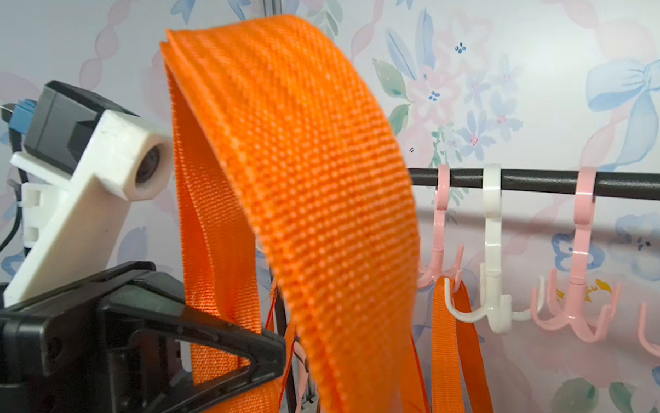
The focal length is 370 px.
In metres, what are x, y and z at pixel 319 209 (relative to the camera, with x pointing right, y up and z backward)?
(-0.002, -0.001, -0.063)

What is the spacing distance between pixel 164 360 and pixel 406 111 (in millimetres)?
542

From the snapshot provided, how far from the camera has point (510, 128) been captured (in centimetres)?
49.8

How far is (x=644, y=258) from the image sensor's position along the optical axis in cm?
38.9

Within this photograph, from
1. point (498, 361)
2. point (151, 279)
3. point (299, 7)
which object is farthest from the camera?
point (299, 7)

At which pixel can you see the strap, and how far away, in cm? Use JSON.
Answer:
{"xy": [302, 173], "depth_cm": 6.4}

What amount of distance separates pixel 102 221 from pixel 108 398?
0.07 meters

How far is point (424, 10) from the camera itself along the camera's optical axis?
0.58 meters

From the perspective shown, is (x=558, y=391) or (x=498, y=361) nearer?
(x=558, y=391)

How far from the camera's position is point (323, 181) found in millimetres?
65

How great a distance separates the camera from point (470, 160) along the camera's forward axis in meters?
0.55

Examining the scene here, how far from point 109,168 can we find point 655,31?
510mm

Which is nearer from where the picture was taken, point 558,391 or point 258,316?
point 258,316

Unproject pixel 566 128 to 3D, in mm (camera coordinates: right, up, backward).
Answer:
(303, 93, -443)

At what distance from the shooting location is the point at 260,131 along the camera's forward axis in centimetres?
6.4

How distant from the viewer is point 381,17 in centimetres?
64.7

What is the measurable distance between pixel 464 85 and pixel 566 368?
1.350 feet

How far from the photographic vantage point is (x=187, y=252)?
0.18 meters
